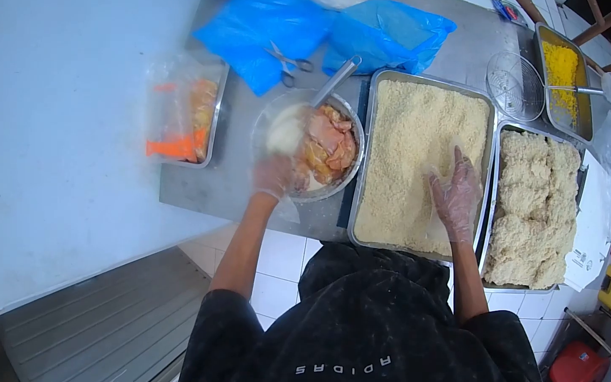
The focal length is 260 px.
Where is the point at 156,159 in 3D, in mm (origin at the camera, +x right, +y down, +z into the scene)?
(-411, -95, 628)

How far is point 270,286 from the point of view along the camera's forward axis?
1.458 m

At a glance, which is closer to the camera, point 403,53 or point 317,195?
point 403,53

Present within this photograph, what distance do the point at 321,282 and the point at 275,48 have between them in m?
0.559

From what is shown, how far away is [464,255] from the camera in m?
0.378

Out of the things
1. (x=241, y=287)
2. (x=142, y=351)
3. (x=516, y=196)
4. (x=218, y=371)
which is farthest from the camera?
(x=142, y=351)

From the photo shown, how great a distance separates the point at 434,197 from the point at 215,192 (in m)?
0.525

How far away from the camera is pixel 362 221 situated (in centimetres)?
54.4

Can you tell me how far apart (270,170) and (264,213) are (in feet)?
0.285

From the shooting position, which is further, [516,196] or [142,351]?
[142,351]

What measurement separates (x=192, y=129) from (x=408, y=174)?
0.529 metres

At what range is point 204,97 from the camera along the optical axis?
0.616 meters

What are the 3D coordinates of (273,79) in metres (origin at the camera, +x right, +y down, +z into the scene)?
(-0.079, -0.278, 0.600)

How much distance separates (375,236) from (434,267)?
152 mm

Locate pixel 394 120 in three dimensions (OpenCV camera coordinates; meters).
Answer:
(0.189, -0.152, 0.514)

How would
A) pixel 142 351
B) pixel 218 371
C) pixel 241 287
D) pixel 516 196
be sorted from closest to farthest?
pixel 218 371
pixel 241 287
pixel 516 196
pixel 142 351

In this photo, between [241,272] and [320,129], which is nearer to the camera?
[241,272]

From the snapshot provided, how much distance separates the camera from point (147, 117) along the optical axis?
569mm

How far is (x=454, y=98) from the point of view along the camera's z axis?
473 millimetres

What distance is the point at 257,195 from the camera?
1.470 feet

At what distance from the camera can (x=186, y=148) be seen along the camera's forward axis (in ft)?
2.015

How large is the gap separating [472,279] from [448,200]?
0.147m

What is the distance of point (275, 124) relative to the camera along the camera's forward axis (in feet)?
1.816
